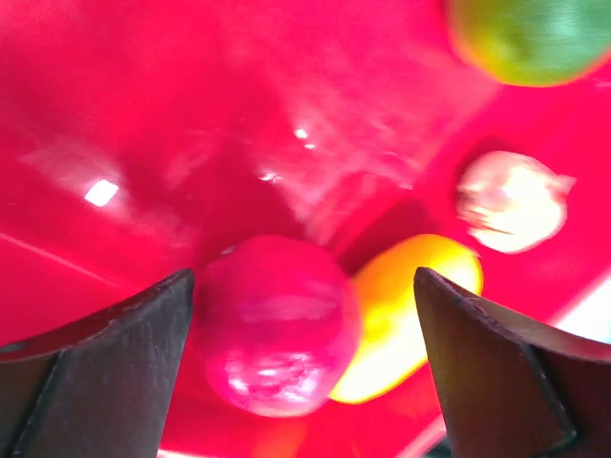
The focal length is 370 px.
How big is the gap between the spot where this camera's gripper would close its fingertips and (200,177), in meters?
0.059

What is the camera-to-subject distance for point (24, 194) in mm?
139

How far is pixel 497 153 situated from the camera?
19.8 centimetres

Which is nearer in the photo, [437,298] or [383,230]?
[437,298]

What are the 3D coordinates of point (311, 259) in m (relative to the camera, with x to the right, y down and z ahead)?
(0.002, 0.013, 0.157)

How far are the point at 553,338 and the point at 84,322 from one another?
108 mm

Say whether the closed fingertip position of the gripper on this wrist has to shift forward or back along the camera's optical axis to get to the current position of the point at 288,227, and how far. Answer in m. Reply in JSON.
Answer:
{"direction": "forward", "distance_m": 0.036}

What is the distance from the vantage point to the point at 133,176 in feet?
0.491

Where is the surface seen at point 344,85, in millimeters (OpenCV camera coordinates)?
(16, -62, 162)

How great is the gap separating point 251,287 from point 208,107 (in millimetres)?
73

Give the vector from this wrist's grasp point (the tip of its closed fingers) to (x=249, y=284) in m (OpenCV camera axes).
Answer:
(-0.020, 0.004, -0.007)

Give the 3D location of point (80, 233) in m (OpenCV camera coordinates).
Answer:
(-0.093, 0.002, 0.152)

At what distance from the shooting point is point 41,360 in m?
0.064

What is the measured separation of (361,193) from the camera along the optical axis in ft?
0.625

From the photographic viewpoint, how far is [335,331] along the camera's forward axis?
0.145 m

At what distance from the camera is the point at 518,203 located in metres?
0.186

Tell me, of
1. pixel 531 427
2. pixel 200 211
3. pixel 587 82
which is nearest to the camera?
pixel 531 427

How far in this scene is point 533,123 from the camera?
0.204m

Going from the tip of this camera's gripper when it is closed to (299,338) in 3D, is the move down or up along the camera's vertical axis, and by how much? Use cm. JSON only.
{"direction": "down", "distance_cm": 2.3}

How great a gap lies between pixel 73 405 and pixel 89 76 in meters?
0.109

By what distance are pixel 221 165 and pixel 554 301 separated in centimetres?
17.9

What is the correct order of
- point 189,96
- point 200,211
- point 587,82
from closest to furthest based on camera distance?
point 189,96 < point 200,211 < point 587,82

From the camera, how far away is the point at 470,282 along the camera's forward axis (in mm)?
180

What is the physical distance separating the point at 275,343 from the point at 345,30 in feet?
0.415

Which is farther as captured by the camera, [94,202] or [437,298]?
[94,202]

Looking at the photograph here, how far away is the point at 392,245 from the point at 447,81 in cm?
8.9

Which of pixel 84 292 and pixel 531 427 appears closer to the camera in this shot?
pixel 531 427
